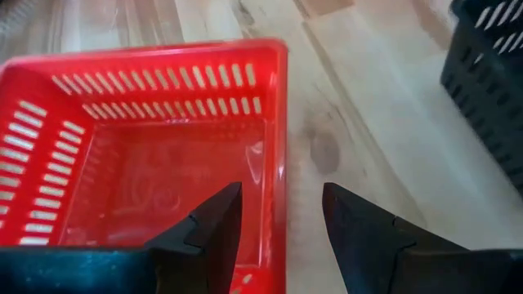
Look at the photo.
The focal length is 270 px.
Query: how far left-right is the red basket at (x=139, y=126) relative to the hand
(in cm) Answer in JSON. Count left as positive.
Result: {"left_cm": 9.5}
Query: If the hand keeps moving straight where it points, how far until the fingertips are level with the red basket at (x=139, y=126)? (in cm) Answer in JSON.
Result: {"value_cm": 7.8}
